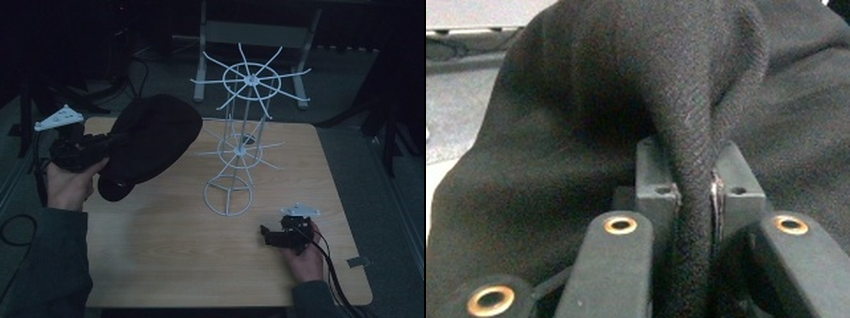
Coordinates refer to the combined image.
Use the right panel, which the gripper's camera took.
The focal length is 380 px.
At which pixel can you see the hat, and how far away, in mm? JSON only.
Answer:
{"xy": [671, 56], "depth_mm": 90}

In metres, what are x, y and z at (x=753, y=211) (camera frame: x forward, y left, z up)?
(0.080, -0.025, -0.011)

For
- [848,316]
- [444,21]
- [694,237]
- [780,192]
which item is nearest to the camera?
[848,316]

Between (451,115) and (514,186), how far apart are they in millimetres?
1532

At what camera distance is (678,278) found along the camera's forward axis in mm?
79

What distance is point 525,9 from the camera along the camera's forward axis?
167.7 centimetres

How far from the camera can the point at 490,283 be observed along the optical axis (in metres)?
0.063

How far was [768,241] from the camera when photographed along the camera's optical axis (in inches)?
2.73

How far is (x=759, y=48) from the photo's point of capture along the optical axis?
0.108 metres

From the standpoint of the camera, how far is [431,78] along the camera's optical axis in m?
1.646

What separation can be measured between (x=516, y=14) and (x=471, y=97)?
414 mm

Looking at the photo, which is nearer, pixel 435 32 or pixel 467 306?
pixel 467 306

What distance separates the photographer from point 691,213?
8.1 cm

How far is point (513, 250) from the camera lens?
0.372 feet

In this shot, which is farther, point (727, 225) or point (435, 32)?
point (435, 32)

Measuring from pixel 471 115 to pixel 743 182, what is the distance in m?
1.590

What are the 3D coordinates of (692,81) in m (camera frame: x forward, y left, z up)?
(0.088, -0.013, 0.018)

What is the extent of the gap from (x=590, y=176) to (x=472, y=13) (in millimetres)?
1687
